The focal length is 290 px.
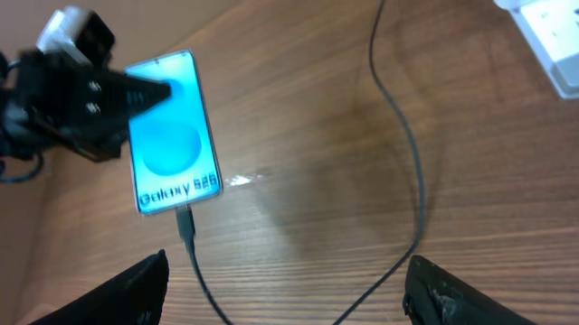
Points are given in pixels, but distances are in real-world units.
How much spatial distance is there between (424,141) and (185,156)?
0.253m

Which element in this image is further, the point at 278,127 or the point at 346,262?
the point at 278,127

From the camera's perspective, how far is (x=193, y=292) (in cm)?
44.1

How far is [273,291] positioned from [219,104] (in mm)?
333

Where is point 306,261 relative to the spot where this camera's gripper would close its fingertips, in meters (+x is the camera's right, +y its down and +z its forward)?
(0.024, 0.088, 0.265)

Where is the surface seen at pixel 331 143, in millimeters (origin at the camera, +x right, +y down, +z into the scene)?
(59, -25, 388)

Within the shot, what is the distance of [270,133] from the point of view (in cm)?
45.0

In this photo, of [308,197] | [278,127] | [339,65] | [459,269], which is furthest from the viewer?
[278,127]

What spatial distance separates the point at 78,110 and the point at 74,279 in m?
0.571

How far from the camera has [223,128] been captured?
0.509m

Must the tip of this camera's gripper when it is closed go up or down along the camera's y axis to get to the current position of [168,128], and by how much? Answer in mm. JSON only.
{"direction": "up", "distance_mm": 63}

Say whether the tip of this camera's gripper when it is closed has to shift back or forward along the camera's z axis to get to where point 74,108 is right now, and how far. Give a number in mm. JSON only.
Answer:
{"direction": "forward", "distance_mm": 139}

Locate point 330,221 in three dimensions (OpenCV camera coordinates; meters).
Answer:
(0.053, 0.073, 0.358)

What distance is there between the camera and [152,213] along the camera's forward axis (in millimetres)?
231

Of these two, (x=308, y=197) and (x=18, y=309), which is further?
(x=18, y=309)

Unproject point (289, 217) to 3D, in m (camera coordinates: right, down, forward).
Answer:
(0.003, 0.074, 0.390)

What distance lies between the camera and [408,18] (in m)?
0.380

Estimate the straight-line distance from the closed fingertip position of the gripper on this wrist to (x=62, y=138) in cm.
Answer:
23.9

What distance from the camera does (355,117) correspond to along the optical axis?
38.0 centimetres

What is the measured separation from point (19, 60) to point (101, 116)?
0.069 m

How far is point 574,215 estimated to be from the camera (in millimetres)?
245

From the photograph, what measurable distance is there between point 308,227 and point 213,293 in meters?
0.178

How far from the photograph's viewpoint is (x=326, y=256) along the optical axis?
1.145 feet

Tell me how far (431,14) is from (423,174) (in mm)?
207

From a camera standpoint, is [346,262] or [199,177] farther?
[346,262]

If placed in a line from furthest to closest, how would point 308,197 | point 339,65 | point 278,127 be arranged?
point 278,127
point 339,65
point 308,197

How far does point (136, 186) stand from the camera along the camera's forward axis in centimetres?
23.6
